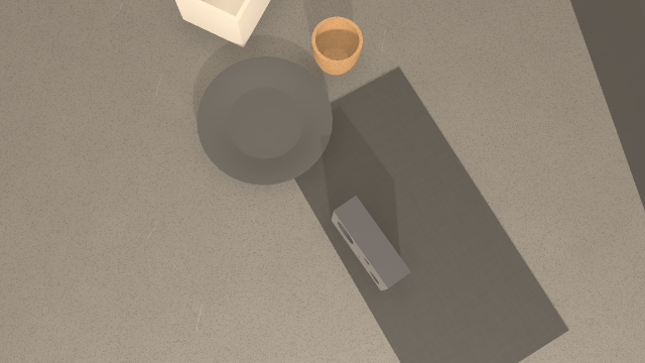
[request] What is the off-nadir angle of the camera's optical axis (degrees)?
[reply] 13
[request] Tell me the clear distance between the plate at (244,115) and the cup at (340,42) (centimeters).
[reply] 1.5
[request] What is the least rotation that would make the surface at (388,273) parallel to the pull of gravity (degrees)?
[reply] 90
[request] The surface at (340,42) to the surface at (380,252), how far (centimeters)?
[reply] 31.4
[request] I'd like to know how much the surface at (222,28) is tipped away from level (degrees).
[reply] 90
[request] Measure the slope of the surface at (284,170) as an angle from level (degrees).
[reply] 18
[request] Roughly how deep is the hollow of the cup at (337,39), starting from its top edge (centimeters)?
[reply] 6.1
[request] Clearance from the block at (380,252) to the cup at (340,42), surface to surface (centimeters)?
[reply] 18.0
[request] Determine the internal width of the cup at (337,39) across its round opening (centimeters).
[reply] 5.9
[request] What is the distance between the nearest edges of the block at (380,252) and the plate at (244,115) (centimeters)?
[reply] 7.1
